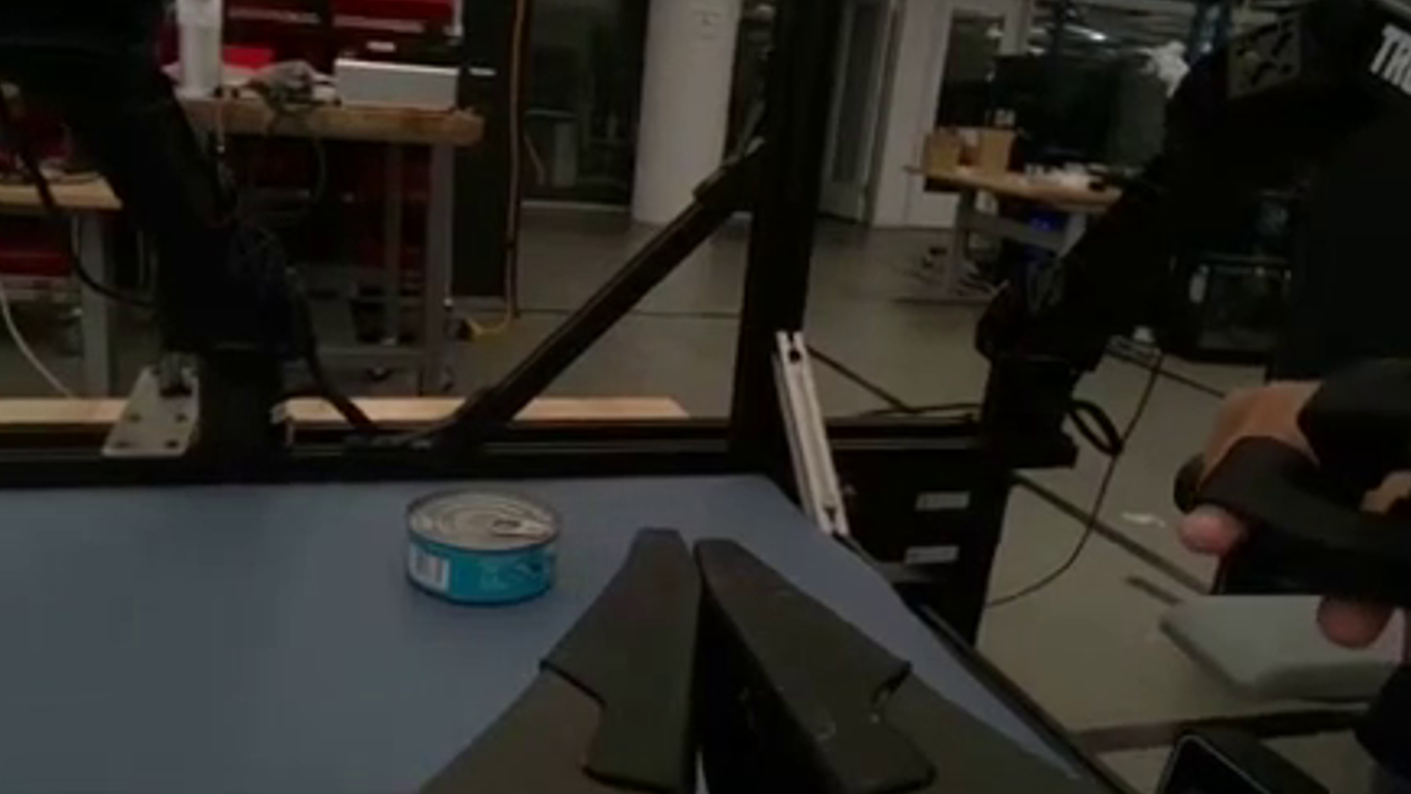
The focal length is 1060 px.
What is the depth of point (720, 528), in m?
0.674
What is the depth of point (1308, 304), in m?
2.022
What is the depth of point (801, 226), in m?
0.720
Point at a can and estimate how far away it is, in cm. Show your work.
Position in the image: (482, 535)
Edges: (408, 548), (554, 548)
Span in pixels = 554 - 408 = 146 px
True span ~ 7.8 cm
Distance from the camera = focal length * true span / span in pixels = 1060 * 7.8 / 146 = 56.6 cm
